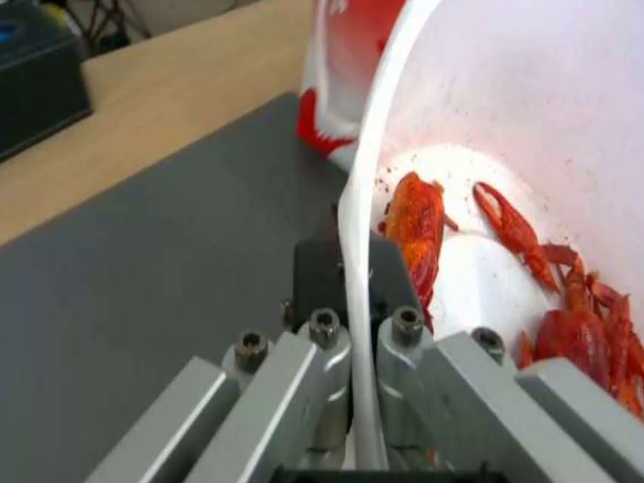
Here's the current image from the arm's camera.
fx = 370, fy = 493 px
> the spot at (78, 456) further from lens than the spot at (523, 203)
yep
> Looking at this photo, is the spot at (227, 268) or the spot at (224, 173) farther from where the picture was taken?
the spot at (224, 173)
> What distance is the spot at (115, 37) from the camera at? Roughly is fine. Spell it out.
one thousand eight hundred eighty-six millimetres
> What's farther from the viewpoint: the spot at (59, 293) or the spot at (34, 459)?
the spot at (59, 293)
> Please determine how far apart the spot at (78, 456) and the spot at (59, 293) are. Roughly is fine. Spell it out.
one hundred forty millimetres
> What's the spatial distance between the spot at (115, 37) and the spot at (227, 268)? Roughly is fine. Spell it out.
one thousand nine hundred sixty-three millimetres
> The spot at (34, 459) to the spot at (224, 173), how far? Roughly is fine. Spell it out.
three hundred thirteen millimetres
